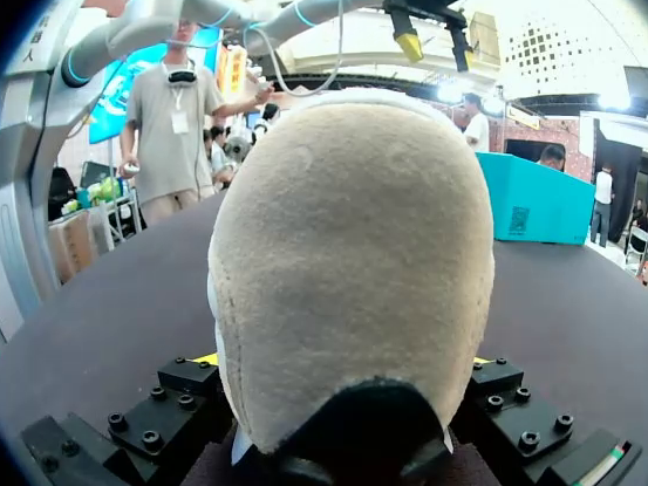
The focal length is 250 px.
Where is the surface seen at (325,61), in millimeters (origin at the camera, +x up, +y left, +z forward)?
(5165, 72, 5621)

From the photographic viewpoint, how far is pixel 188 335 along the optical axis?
0.15 metres

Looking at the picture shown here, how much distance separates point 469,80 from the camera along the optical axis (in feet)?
14.57

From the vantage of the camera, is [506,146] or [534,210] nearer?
[534,210]

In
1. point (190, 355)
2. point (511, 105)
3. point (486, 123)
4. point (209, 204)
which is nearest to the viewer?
point (190, 355)

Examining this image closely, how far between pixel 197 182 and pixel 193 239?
79.8 centimetres

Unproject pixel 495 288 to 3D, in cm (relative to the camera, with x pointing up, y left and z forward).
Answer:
(-4.3, -16.7, 19.6)

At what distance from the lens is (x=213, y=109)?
1023mm

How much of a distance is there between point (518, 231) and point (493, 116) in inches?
256.54

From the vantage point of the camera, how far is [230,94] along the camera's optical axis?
4.07 m

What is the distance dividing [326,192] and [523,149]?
648.8 cm

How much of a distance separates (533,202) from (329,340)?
0.43 meters

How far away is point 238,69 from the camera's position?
4118 mm

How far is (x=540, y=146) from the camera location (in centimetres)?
371.7

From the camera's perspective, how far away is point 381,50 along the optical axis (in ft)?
15.81

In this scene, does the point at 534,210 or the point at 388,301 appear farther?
the point at 534,210

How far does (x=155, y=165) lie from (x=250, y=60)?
21.680 feet

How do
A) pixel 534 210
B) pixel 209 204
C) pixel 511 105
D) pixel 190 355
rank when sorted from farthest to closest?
pixel 511 105
pixel 209 204
pixel 534 210
pixel 190 355

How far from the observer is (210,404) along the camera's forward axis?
61 millimetres

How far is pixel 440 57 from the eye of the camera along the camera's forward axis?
443.6 cm

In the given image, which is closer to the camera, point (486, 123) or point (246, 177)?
point (246, 177)

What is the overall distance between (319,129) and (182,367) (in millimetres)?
89

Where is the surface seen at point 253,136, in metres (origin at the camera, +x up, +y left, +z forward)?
(1.371, 0.913, 2.875)
